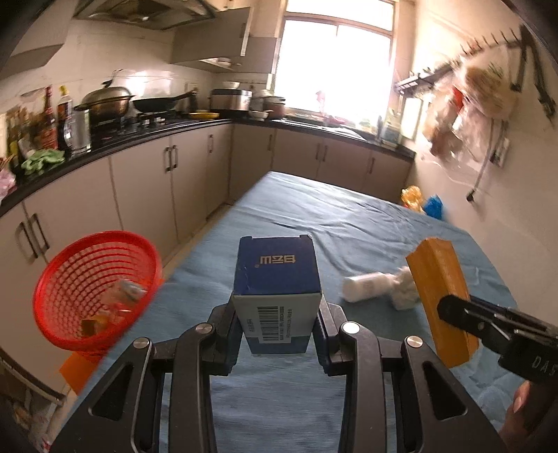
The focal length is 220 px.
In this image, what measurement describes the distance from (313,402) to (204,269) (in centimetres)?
18.7

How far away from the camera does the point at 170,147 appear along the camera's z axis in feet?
3.06

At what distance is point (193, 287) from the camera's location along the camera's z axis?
0.22m

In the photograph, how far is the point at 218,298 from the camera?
0.21 metres

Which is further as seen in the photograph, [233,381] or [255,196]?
[255,196]

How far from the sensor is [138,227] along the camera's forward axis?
0.86 m

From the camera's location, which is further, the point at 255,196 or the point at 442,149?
the point at 442,149

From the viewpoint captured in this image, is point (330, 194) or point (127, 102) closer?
point (330, 194)

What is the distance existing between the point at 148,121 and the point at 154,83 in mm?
668

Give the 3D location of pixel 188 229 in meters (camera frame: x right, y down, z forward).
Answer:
(-0.598, -0.016, 1.344)

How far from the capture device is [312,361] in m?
0.17

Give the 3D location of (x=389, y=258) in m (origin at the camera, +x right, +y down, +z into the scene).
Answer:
(0.189, 0.046, 0.328)

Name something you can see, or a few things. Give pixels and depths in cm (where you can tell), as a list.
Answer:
- white tube (366, 288): 22.8 cm
- blue-covered table (314, 216): 40.9 cm
- red mesh basket (94, 286)
- orange box (439, 294): 11.9 cm

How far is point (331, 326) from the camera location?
0.263 ft

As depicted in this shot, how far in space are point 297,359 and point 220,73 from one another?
248.0 centimetres

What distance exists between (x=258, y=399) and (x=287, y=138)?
1614 mm

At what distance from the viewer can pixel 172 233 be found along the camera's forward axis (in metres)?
1.17

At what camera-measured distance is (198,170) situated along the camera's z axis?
1274mm
